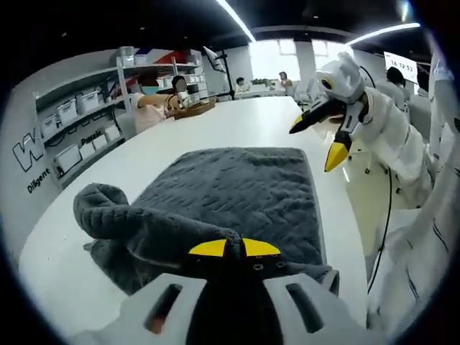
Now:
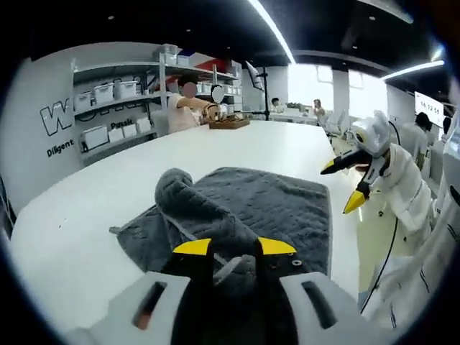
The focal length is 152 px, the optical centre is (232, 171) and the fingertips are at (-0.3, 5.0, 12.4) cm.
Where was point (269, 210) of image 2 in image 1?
[237, 187]
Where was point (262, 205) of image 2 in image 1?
[229, 183]
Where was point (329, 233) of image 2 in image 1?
[314, 202]
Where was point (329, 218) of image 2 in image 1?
[311, 184]
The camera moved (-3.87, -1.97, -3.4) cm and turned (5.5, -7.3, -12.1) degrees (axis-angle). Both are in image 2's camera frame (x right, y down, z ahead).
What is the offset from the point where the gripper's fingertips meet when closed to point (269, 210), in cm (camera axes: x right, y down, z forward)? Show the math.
Same point in image 1: (237, 187)
Lens distortion: too large to triangulate
Estimated depth ≈ 28.1 cm
Right of the camera ≈ 7.0 cm
Down from the camera ≈ 7.4 cm
From the fingertips = (right, down, depth) - fingertips = (7.0, 7.4, 28.1) - (-0.3, 5.0, 12.4) = (7.3, 2.4, 15.7) cm
Would the fingertips close on that exact spot? no
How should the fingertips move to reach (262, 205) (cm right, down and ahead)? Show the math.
Same point in image 1: (229, 183)
Lens distortion: small
With the camera's turn undone = (229, 183) rotated by (-5.5, 7.3, 12.1) degrees = (244, 199)
Disparity in x = 244 - 262 = -18 px
Pixels from centre = 244 - 232 = 12 px
Depth = (focal length · move right - pixels from centre · move ahead) / disparity = (152 · (-3.87) - 12 · (-3.4)) / (-18) = (-588.24 - (-40.8)) / (-18) = -547.44 / (-18) = 30.4 cm
Right of the camera ≈ 6.2 cm
Down from the camera ≈ 6.9 cm
From the fingertips = (right, down, depth) - fingertips = (6.2, 6.9, 30.4) - (-0.3, 5.0, 12.4) = (6.5, 1.9, 18.0) cm
Would the fingertips close on that exact spot? no
